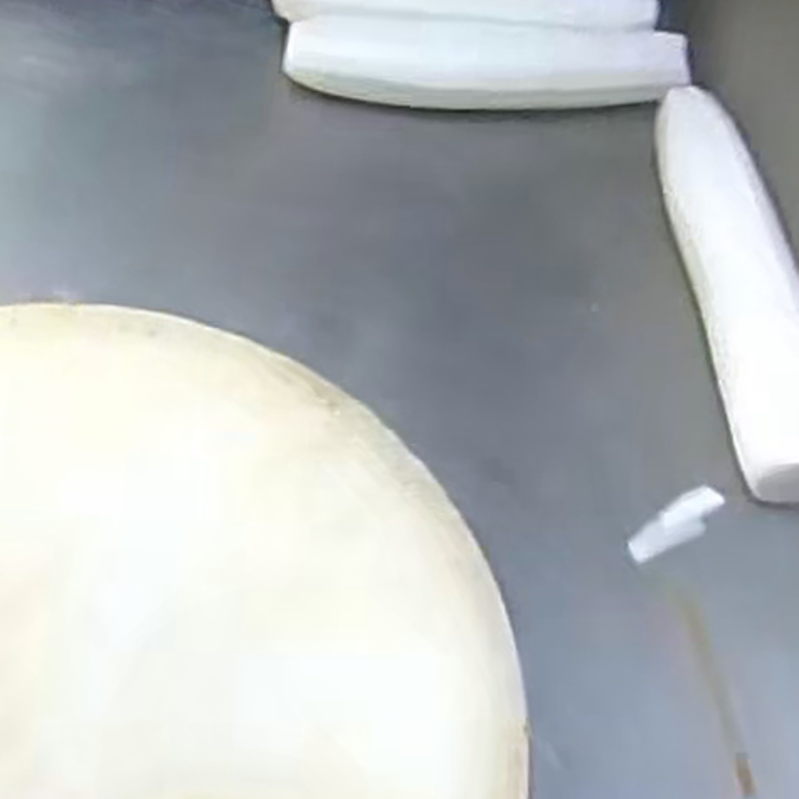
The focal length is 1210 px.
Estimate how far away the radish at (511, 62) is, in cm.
80.1
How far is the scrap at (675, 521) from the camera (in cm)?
62.1
